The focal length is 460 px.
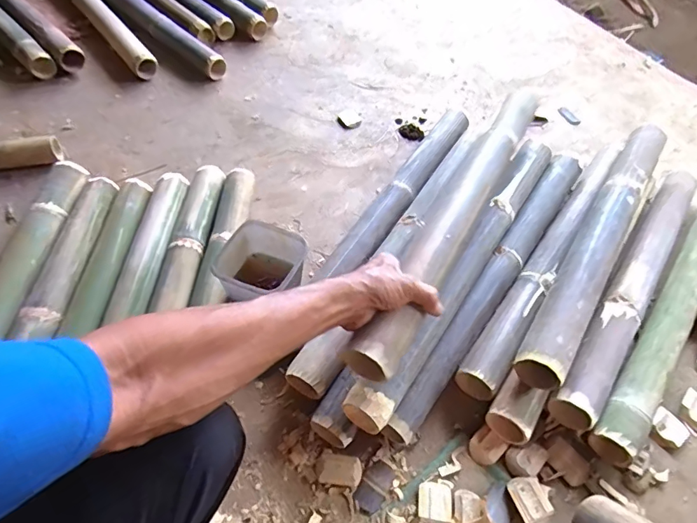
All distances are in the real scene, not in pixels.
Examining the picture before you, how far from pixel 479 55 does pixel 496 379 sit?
0.943 m

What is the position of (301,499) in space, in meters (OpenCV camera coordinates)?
(-0.061, 0.309, 0.593)

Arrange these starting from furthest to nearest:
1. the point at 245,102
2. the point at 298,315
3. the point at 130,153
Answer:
the point at 245,102
the point at 130,153
the point at 298,315

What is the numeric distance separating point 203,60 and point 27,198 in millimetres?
496

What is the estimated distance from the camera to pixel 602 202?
78.2 centimetres

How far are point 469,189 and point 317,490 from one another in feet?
1.511

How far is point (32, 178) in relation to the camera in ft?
2.862

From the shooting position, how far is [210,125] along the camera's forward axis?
99.0 centimetres

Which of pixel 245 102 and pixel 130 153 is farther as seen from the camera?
pixel 245 102

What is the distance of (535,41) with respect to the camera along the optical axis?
130.4 cm

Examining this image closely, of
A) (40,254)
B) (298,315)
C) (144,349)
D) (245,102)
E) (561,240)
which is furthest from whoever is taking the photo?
(245,102)

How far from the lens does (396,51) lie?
3.998 feet

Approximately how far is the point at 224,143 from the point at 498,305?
64.6 centimetres

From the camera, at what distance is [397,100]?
1098mm

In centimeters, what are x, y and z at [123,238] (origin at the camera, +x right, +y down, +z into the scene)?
(-37.3, -3.8, 75.8)

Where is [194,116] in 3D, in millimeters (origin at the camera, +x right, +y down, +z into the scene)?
(-336, -318, 1001)

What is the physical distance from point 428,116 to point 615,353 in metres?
0.663

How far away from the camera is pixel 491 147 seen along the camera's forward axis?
2.377ft

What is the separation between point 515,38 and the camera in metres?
1.301

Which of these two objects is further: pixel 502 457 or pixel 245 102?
pixel 245 102

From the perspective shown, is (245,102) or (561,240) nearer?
(561,240)

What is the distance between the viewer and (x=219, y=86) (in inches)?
42.80

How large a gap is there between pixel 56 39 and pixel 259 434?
1.008 m
